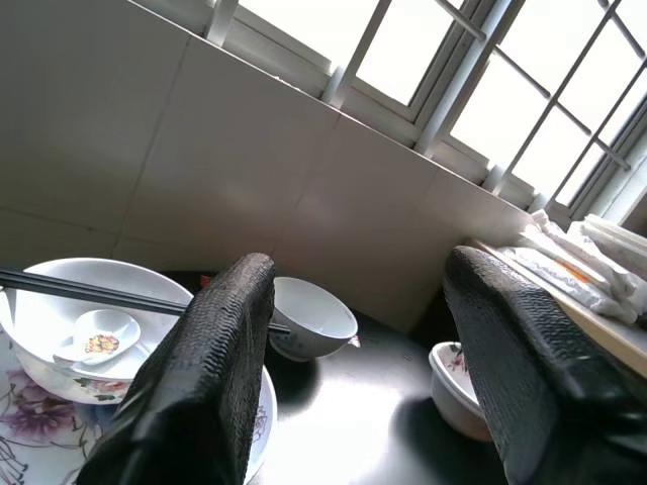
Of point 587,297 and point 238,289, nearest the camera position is point 238,289.
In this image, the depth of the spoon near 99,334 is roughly eleven inches.
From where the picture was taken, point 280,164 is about twenty inches away.
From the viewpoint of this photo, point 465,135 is thirty inches away.
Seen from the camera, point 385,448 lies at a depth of fifteen inches.
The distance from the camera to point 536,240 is twenty-nine inches.
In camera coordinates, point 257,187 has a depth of twenty inches.
